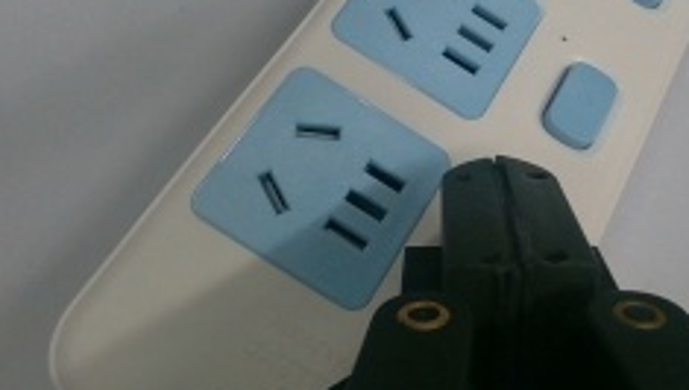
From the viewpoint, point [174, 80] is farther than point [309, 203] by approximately 3.8 centimeters.
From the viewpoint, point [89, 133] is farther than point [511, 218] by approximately 6.1 centimeters.
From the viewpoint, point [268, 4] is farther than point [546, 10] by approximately 2.8 centimeters.
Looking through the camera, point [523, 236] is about 7.9 centimeters away.
